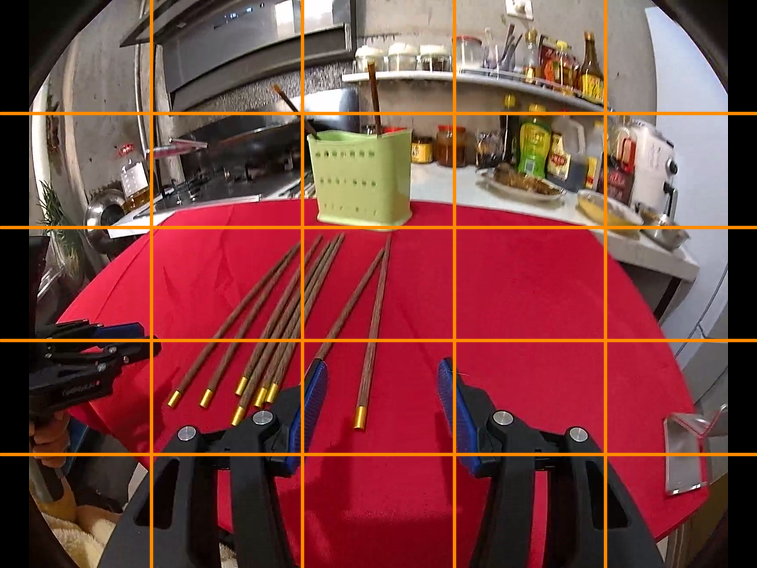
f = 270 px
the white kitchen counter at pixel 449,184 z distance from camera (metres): 0.58
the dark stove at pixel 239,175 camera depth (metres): 0.69
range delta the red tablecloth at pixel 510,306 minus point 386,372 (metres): 0.05
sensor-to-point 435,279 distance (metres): 0.28
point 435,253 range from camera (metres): 0.32
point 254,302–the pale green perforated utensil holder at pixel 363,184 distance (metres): 0.21
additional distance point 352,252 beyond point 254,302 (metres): 0.07
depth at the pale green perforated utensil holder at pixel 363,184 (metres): 0.34
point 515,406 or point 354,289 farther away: point 354,289
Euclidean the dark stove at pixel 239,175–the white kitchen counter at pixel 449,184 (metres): 0.62
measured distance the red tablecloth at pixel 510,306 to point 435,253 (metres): 0.12
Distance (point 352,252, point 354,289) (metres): 0.08
